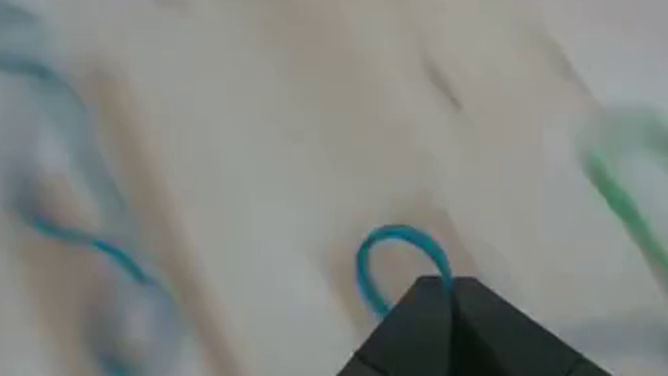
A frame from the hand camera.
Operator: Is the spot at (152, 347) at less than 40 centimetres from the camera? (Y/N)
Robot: Y
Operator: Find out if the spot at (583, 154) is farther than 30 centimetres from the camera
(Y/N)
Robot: N
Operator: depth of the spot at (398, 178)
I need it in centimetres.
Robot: 17.7 centimetres
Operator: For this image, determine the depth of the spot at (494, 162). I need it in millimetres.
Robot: 171 millimetres
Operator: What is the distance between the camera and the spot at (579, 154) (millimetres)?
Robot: 165 millimetres
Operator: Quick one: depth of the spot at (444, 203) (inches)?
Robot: 6.8 inches
